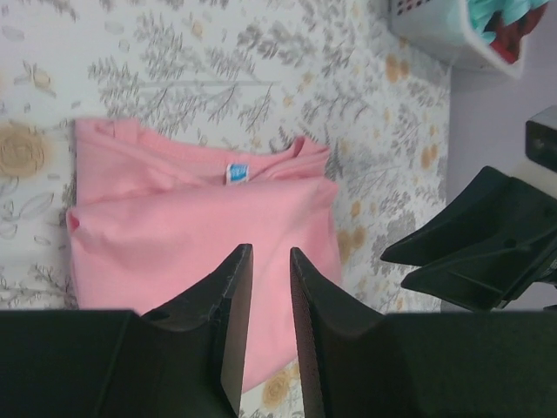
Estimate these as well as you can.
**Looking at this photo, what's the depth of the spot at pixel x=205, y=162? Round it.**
Its depth is about 27 cm.

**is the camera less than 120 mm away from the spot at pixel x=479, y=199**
no

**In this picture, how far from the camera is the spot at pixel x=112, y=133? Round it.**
It's 22 cm away.

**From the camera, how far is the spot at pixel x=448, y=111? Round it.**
The camera is 65 cm from the spot at pixel x=448, y=111.

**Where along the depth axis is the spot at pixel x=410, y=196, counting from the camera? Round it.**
I'd estimate 55 cm.

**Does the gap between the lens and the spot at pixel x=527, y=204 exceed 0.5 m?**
no

